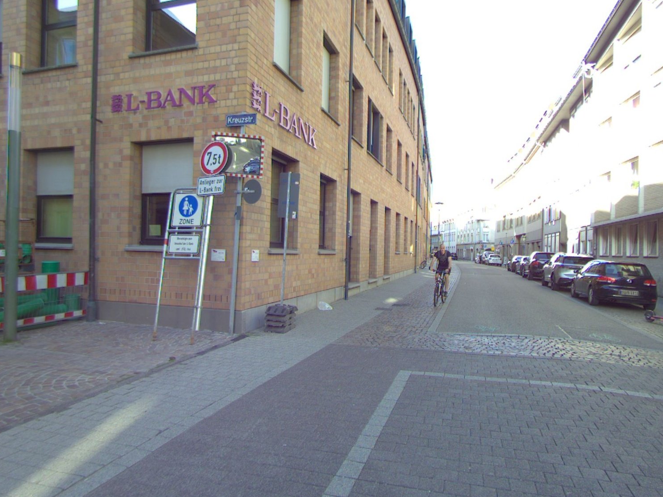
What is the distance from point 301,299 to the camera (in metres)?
10.9

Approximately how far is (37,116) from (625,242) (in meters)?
23.5

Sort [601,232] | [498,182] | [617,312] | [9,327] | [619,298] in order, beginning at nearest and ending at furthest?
[9,327] → [617,312] → [619,298] → [601,232] → [498,182]

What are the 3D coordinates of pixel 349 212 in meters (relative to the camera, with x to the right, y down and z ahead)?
(0.65, -1.29, 16.05)

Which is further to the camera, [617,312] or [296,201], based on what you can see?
[617,312]

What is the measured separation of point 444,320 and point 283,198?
421cm

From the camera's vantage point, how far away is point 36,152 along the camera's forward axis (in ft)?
32.4

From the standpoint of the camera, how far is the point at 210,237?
8.09m

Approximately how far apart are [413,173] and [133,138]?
87.5ft

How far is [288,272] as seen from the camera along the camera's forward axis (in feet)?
33.5

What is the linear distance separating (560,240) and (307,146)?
29.4 meters

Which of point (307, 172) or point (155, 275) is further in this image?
point (307, 172)

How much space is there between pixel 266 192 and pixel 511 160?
62797 mm

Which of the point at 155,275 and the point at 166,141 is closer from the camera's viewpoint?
the point at 155,275

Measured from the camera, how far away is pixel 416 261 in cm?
3647

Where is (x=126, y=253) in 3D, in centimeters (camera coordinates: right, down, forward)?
(-410, 9, 871)

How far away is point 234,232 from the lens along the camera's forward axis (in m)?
7.83

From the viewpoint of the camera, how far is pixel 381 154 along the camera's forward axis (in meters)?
20.0

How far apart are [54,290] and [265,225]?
14.1ft

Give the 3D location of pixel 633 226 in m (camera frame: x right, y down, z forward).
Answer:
(13.56, -0.94, 19.83)

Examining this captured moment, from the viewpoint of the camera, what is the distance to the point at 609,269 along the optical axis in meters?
13.8

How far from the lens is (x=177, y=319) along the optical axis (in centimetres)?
815

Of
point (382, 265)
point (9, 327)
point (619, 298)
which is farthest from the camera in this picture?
point (382, 265)
